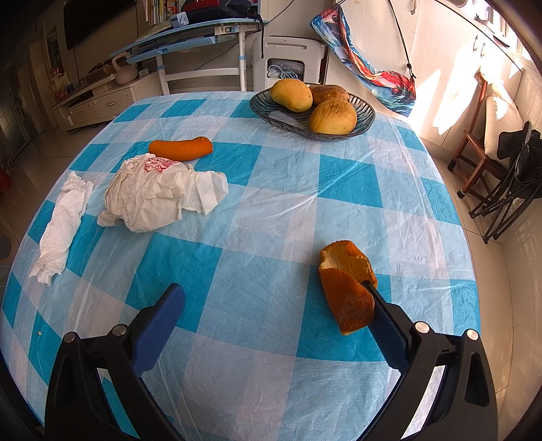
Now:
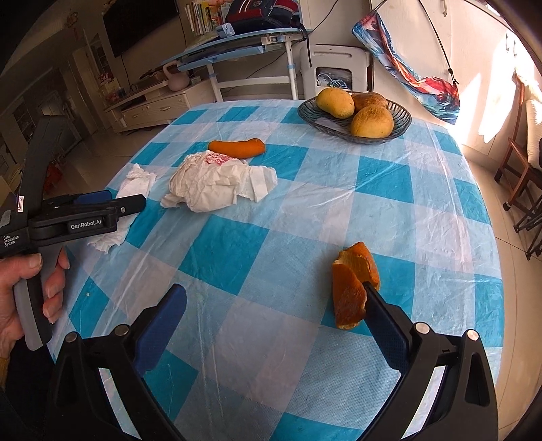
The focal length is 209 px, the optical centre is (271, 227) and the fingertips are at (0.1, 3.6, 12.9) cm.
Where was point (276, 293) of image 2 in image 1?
[240, 327]
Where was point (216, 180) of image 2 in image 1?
[157, 193]
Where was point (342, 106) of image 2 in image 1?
[300, 99]
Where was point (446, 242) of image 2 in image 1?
[419, 248]
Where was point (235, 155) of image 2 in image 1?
[178, 157]
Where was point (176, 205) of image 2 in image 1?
[114, 223]
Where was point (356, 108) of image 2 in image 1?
[314, 101]
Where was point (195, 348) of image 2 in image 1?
[163, 394]
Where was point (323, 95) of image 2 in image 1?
[278, 86]
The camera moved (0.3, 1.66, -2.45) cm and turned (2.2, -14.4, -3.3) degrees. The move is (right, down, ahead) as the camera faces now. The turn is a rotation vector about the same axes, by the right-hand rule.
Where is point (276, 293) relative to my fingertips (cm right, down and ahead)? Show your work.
Match in image 1: (240, 327)
Lens distortion: too large to triangulate
Depth by eye ≈ 12.7 cm
Right of the camera = (x − centre x) × depth / focal length = (276 − 271) × 12.7 / 209 = 0.3 cm
Down from the camera = (y − centre y) × depth / focal length = (293 − 227) × 12.7 / 209 = 4.0 cm
Offset = (right, down, depth) − fingertips = (0.3, 4.0, 12.7) − (0.1, 3.6, 12.9) = (0.2, 0.4, -0.2) cm
Between the fingers? yes
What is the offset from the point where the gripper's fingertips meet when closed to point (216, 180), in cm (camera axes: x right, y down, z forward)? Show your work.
Match in image 1: (157, 193)
Lens distortion: too large to triangulate
Depth by eye ≈ 16.2 cm
Right of the camera ≈ -4.4 cm
Down from the camera ≈ -3.8 cm
Offset = (right, down, depth) − fingertips = (-4.4, -3.8, 16.2) − (0.1, 3.6, 12.9) = (-4.5, -7.4, 3.3) cm
Between the fingers? no
